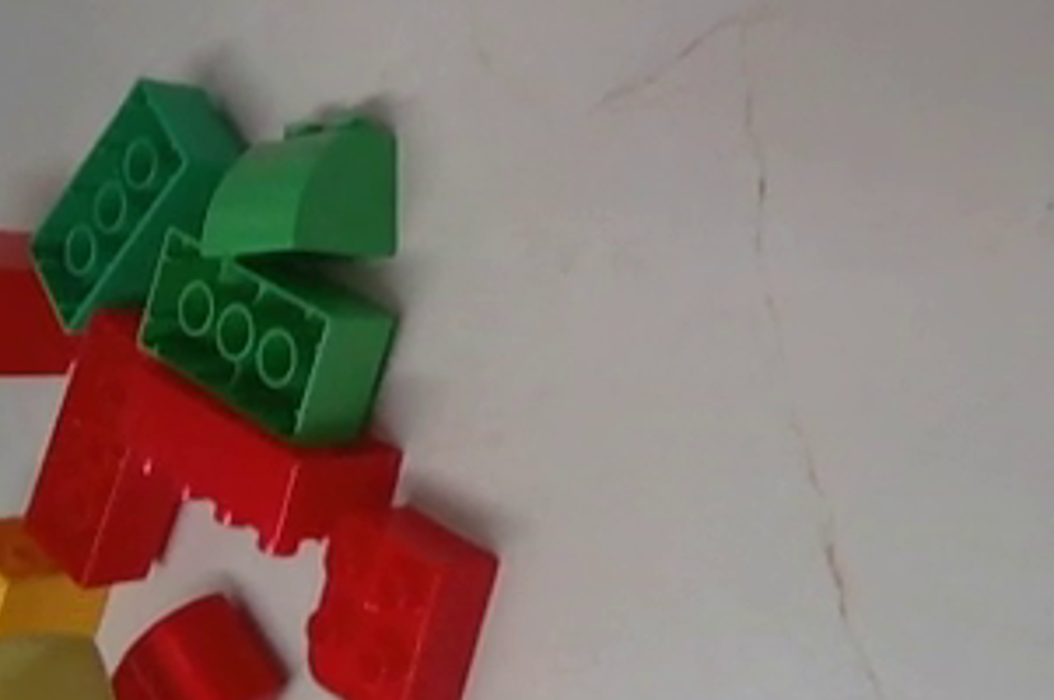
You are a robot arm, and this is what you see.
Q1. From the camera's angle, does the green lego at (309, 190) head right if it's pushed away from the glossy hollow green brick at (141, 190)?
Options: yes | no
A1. yes

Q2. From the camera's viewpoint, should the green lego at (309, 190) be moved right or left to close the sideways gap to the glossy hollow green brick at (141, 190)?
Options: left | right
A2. left

